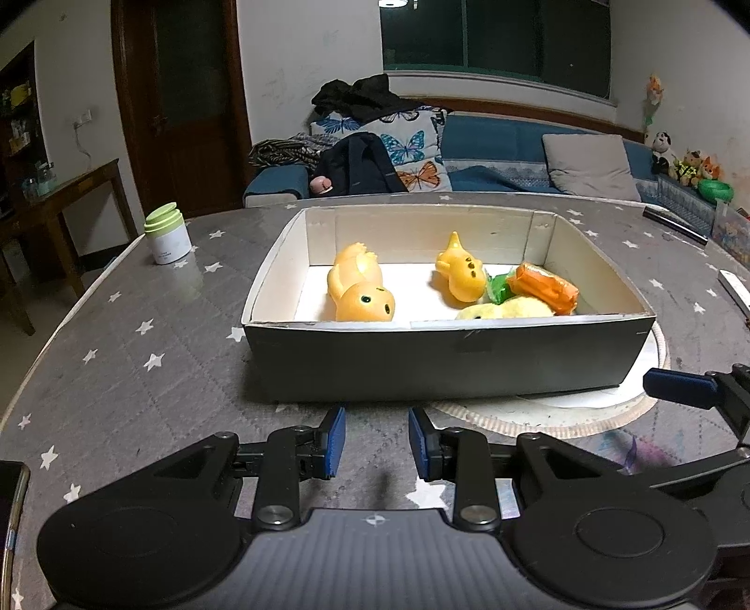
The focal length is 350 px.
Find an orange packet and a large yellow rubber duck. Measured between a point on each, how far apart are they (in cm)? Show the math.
Orange packet: pixel (532, 280), depth ~ 22.1 cm
Large yellow rubber duck: pixel (357, 293), depth ~ 24.8 cm
Gap in the image plane ~ 12.0 cm
Depth gap = 24.8 - 22.1 = 2.7 cm
Total distance = sqrt(gap in the image plane**2 + depth gap**2) = sqrt(12.0**2 + 2.7**2) = 12.3 cm
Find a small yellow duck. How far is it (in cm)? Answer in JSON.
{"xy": [464, 272], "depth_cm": 29.5}
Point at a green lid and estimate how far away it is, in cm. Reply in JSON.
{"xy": [165, 219], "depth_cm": 40.4}
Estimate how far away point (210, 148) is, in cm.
187.5
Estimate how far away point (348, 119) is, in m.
1.453
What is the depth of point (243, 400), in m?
0.242
